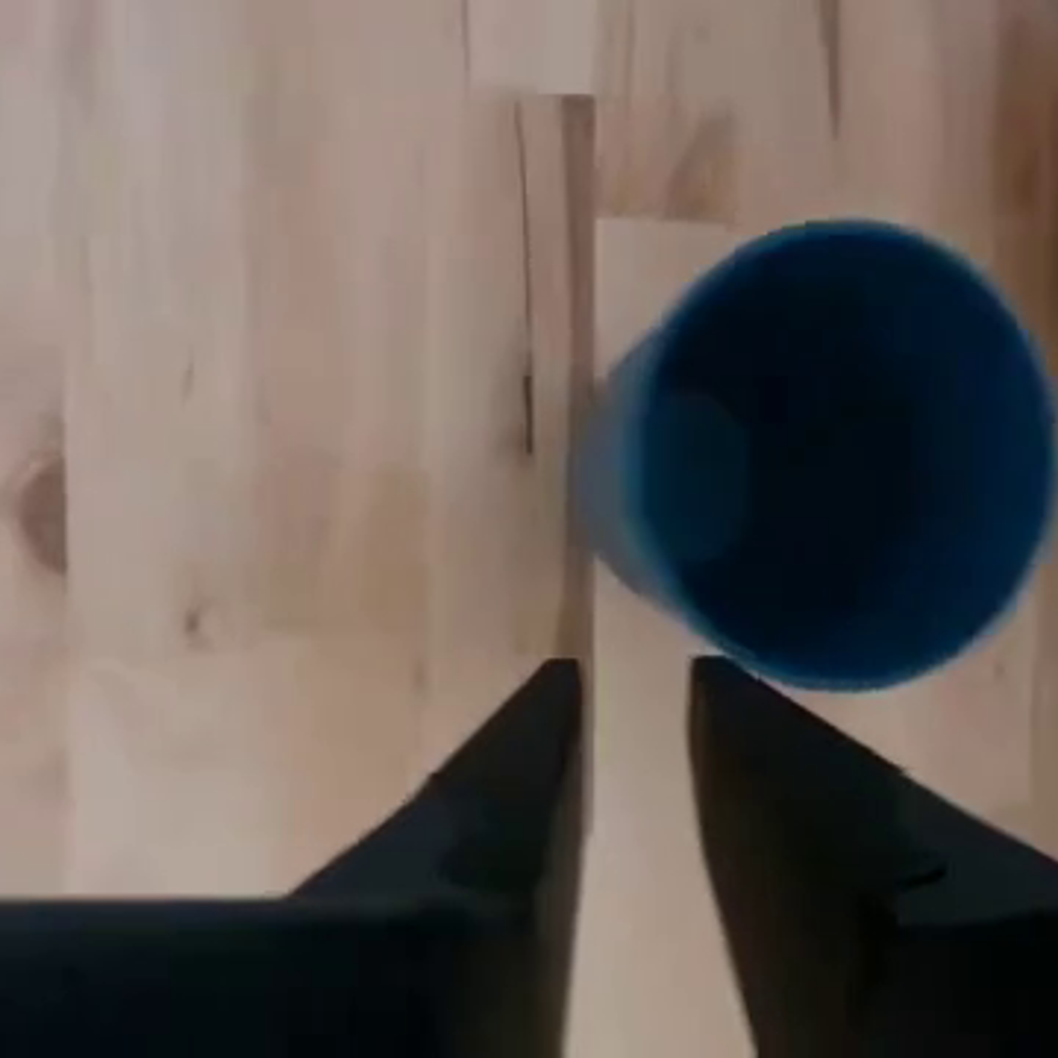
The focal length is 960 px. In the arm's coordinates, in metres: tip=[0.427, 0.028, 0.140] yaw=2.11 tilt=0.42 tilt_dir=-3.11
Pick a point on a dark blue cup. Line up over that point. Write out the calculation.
Dark blue cup: pixel (818, 459)
Where the gripper would land: (480, 620)
Gap right in the image ≈ 0.078 m
Gap up in the image ≈ 0.039 m
Image right, in the arm's axes = (cos(yaw), sin(yaw)) = (cos(2.11), sin(2.11)) = (-0.513, 0.858)
Image up, in the arm's axes = (-sin(yaw), cos(yaw)) = (-0.858, -0.513)
Move = gap right * image right + gap up * image up = 0.078 * (-0.513, 0.858) + 0.039 * (-0.858, -0.513) = (-0.073, 0.047) m
Target = tip + move = (0.427, 0.028) + (-0.073, 0.047) = (0.354, 0.075) m
Length of the move = sqrt((-0.073)^2 + 0.047^2) = 0.087 m
Lined up to begin with (within 0.02 m)? 0.087 >= 0.02, so no
